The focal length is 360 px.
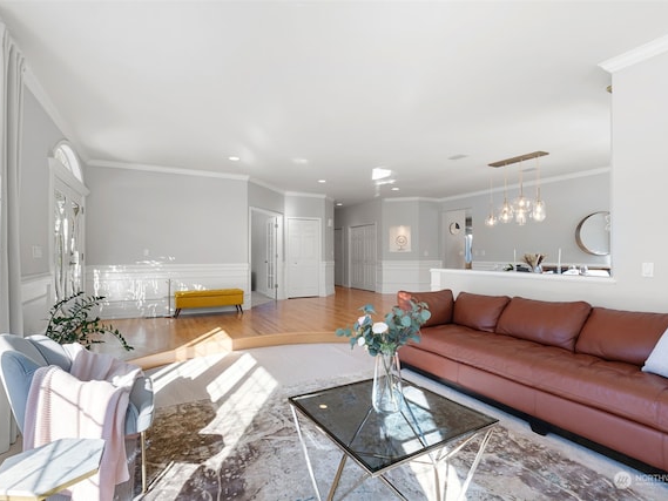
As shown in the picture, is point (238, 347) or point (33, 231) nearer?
point (33, 231)

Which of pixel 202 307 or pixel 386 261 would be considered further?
pixel 386 261

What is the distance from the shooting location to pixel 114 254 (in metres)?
5.84

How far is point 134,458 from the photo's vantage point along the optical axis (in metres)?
2.12

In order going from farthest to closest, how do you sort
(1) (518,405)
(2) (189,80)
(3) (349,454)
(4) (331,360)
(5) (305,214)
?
(5) (305,214)
(4) (331,360)
(2) (189,80)
(1) (518,405)
(3) (349,454)

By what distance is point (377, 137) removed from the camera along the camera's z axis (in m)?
4.69

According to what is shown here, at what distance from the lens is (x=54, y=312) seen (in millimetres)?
3257

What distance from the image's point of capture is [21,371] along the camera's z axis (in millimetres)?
1678

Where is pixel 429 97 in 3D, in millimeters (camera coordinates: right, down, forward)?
(927, -1494, 3539)

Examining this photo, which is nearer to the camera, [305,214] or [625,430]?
[625,430]

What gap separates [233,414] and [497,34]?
11.0ft

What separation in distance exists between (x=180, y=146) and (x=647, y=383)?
5.35 metres

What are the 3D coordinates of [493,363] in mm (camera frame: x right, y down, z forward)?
(1215, 860, 2770)

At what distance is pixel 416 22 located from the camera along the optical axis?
7.91 ft

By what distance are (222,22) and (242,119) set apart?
1640 mm

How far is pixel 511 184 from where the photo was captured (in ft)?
25.1

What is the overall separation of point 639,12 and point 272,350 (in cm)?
444

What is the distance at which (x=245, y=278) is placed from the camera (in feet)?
22.4

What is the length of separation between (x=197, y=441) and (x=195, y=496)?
21.4 inches

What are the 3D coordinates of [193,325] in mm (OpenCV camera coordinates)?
(-2108, 1123, 5307)

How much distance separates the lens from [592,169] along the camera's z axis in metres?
6.46

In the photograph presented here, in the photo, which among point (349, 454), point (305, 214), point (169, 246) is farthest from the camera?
point (305, 214)

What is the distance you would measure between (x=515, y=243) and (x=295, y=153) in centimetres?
524
